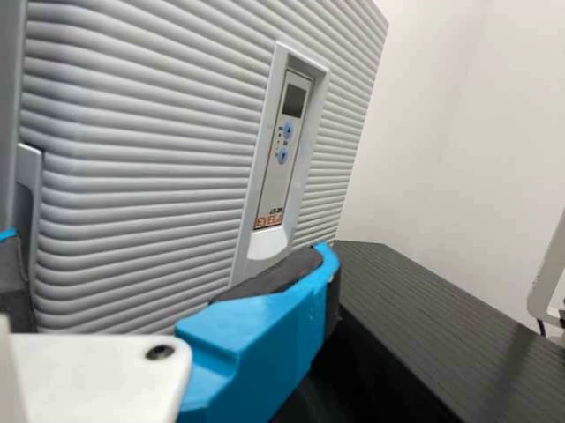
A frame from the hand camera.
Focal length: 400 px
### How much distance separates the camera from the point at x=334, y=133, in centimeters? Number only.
32.9

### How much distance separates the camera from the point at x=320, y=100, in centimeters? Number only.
28.9

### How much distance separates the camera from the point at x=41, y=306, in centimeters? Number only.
17.1

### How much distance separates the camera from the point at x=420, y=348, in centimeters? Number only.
35.9

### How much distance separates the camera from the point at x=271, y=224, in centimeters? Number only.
29.4

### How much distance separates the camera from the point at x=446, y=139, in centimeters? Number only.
81.0

